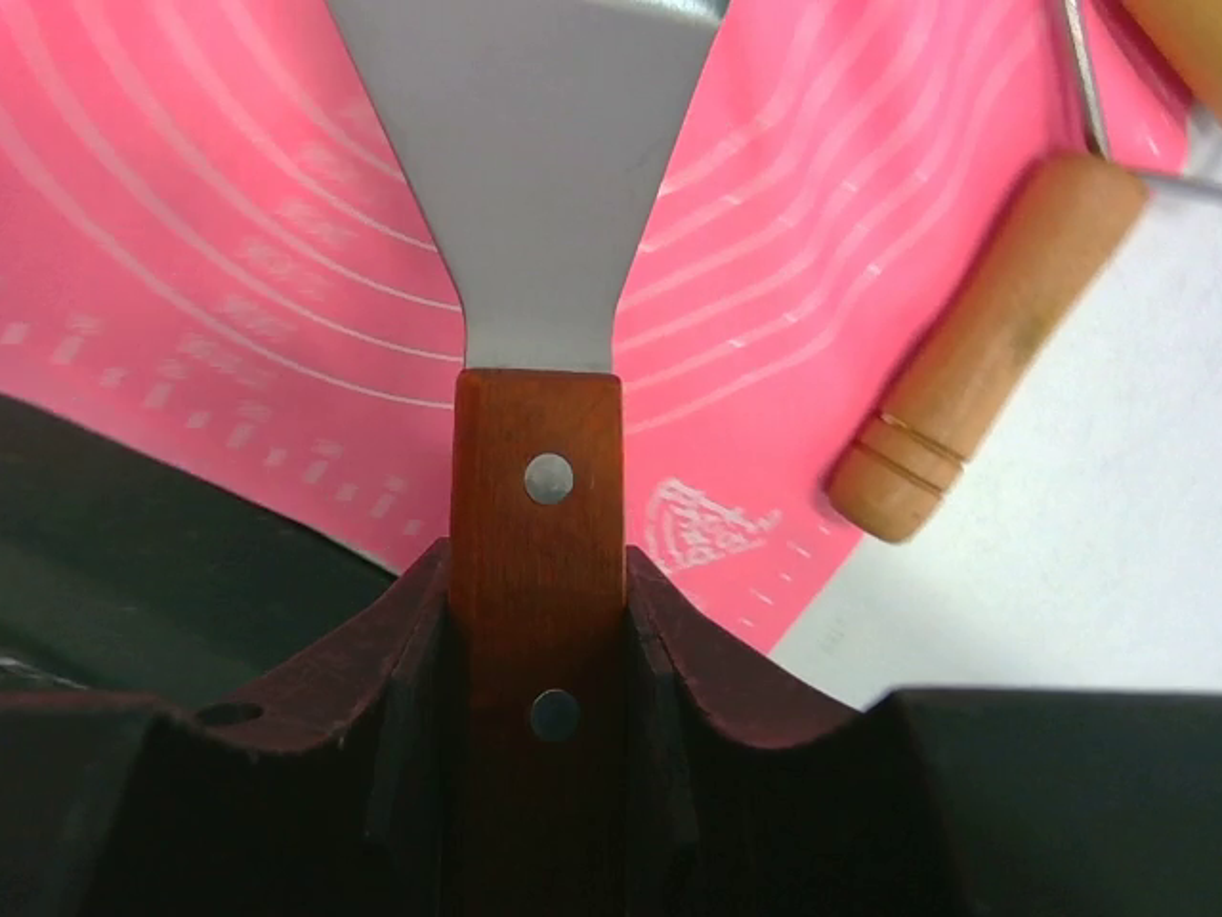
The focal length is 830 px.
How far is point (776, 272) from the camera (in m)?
0.220
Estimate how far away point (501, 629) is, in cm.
10.9
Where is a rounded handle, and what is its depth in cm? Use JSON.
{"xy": [1083, 199], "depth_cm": 21.7}
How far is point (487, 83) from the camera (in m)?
0.114
